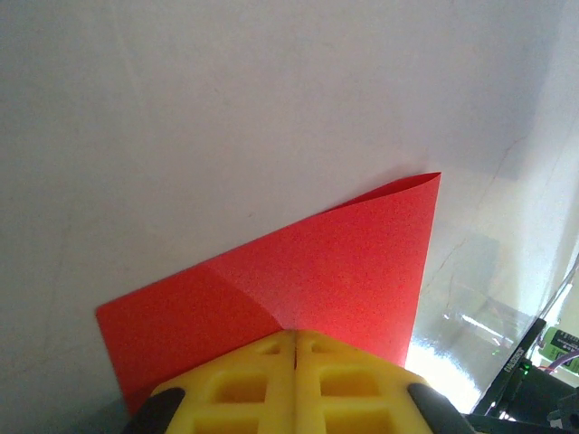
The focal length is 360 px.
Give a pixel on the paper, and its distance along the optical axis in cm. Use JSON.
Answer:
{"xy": [317, 262], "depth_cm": 8.8}

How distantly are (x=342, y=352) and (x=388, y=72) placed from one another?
0.212ft

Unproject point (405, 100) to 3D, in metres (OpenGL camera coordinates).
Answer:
(0.030, 0.030, -0.092)

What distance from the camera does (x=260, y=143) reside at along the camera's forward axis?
6.5cm

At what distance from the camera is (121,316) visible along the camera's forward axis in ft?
0.190

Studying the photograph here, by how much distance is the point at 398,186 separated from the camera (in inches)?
4.03

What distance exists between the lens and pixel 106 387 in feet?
0.197

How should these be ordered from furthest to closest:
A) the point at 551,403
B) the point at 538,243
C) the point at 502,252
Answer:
the point at 551,403 > the point at 538,243 > the point at 502,252

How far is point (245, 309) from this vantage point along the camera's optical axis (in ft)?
0.253

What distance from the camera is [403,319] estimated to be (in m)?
0.136

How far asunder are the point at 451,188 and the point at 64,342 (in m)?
0.125

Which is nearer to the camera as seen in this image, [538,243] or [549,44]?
[549,44]

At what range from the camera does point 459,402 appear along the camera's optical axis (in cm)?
28.6

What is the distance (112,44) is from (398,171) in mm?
78

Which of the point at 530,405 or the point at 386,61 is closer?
the point at 386,61

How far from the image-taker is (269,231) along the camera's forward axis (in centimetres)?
7.4

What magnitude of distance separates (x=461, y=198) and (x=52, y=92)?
0.452 feet

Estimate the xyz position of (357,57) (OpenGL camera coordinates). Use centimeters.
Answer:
(1.4, 3.4, -7.5)
